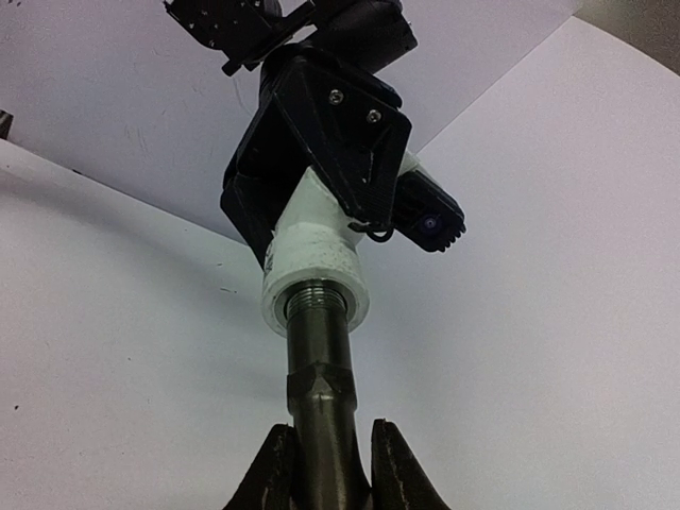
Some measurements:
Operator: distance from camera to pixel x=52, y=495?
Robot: Somewhere near 246 millimetres.
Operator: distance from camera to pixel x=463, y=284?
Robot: Somewhere near 606 millimetres.
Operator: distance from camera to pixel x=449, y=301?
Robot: Somewhere near 615 millimetres.
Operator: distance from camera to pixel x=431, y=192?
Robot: Somewhere near 213 millimetres.
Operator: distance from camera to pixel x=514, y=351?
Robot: Somewhere near 503 millimetres.
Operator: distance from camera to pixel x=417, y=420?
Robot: Somewhere near 574 millimetres.
